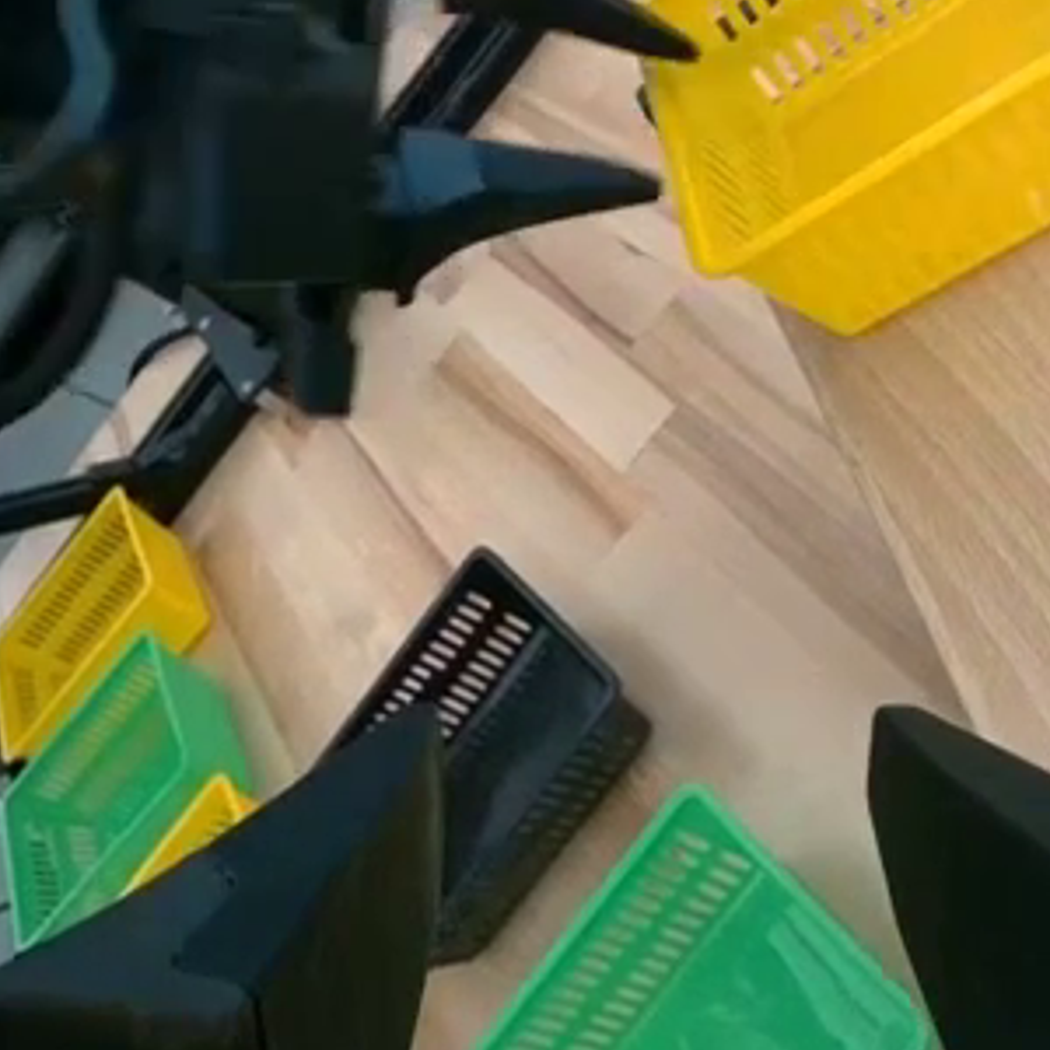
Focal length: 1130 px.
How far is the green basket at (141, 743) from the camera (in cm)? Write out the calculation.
Real size ≈ 16.4 cm
Edge pixels: (7, 864), (221, 694)
Size in the image = √((221 − 7)² + (864 − 694)²) = 273 px
Depth = focal length × real size / size in the image = 1130 × 16.4 / 273 = 67.9 cm
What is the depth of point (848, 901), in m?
0.390
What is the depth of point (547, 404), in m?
0.587
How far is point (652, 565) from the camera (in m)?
0.502
